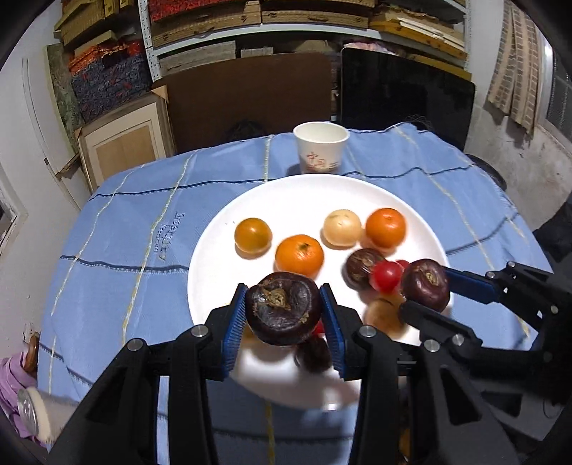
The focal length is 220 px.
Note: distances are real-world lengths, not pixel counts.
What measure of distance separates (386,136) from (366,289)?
375 mm

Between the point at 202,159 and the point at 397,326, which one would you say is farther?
the point at 202,159

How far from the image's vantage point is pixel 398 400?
1.69 inches

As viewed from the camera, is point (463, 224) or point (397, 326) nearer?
point (397, 326)

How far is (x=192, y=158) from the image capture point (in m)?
0.391

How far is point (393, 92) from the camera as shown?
2.852 feet

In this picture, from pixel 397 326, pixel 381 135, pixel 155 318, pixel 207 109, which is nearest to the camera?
pixel 397 326

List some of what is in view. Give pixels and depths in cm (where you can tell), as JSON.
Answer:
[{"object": "dark water chestnut", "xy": [282, 307]}, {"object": "blue-clothed tabletop", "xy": [125, 233], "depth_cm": 27.7}]

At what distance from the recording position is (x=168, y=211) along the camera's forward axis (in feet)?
0.993

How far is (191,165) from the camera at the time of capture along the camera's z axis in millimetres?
377

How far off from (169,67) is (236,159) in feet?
3.115

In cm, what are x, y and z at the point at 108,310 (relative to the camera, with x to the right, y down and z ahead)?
(-21.3, 9.1, 19.4)

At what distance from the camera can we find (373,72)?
0.797m

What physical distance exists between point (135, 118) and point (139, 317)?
1105 mm

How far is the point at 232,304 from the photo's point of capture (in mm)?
100

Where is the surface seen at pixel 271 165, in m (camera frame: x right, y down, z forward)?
(-0.019, -0.119, 0.359)

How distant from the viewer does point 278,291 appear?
110 mm

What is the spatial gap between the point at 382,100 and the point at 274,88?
0.564m
